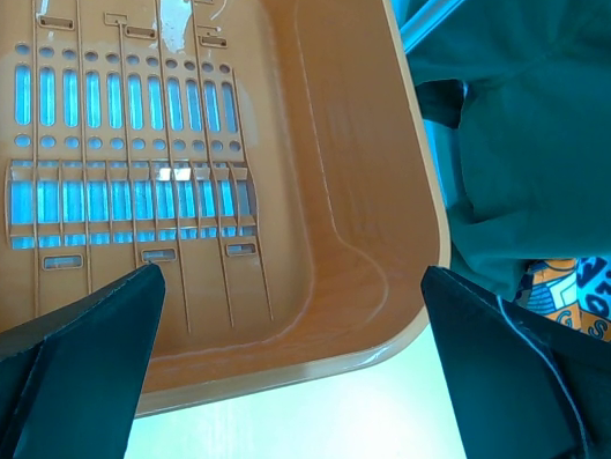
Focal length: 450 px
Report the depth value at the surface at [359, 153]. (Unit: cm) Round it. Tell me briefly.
32 cm from the camera.
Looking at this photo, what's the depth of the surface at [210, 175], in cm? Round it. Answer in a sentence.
I'd estimate 37 cm.
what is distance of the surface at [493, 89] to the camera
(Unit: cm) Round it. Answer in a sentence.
The depth is 39 cm.
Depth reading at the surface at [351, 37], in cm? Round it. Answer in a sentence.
I'd estimate 33 cm.
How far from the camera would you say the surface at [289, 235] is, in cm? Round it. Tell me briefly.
Maybe 39 cm.
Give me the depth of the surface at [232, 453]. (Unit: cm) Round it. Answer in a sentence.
It's roughly 34 cm from the lens.
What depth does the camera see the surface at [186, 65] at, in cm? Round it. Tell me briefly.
Looks like 39 cm.
